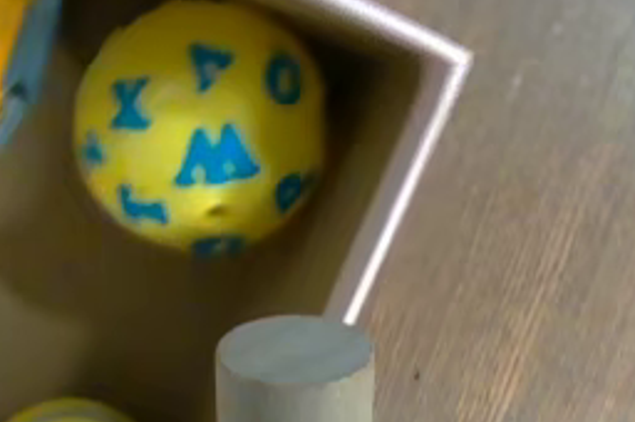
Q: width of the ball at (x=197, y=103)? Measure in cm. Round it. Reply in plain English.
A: Around 6 cm, I'd say.
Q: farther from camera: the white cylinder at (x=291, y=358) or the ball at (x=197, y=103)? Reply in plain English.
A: That's the ball.
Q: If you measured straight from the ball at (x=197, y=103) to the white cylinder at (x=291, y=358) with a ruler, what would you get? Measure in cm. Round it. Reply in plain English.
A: Best guess: 11 cm.
